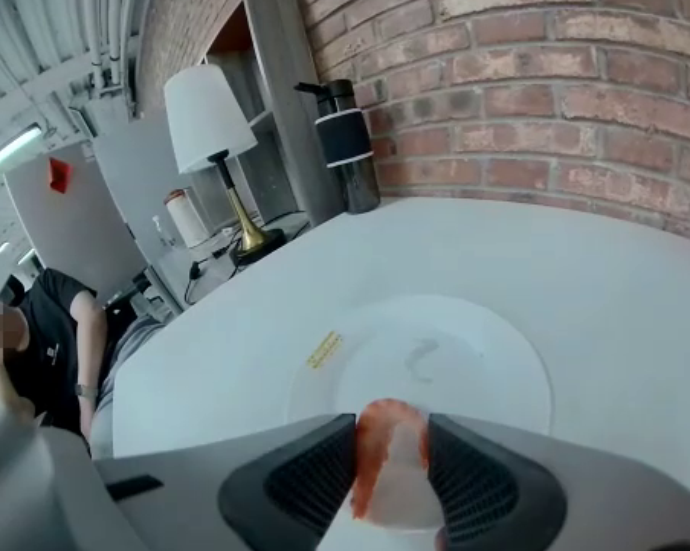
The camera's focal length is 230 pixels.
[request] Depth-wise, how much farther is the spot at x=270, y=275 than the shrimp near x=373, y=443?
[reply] by 231 mm
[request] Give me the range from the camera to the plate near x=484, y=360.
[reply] The depth is 113 mm.
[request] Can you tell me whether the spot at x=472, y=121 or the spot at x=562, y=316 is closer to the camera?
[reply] The spot at x=562, y=316 is closer.
